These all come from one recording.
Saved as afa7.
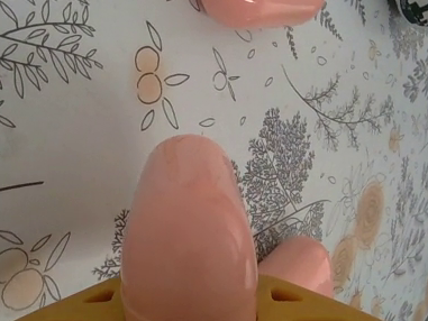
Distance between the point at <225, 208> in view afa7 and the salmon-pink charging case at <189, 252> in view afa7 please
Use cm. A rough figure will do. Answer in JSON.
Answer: {"result_cm": 1}
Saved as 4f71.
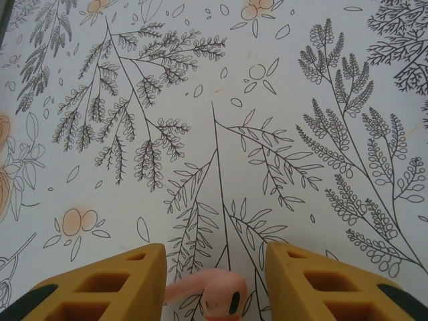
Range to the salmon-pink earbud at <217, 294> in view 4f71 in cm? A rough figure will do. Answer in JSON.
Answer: {"result_cm": 8}
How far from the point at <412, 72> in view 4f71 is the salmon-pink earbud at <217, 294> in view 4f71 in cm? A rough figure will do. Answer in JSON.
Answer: {"result_cm": 11}
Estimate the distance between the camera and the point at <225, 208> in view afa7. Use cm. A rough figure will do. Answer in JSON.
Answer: {"result_cm": 7}
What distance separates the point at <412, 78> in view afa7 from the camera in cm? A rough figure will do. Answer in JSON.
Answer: {"result_cm": 30}
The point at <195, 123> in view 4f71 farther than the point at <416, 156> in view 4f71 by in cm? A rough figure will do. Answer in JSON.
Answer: {"result_cm": 3}
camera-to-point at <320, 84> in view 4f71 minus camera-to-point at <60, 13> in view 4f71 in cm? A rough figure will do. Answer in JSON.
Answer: {"result_cm": -7}
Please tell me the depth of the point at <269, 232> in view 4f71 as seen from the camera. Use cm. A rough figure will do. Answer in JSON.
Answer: {"result_cm": 10}
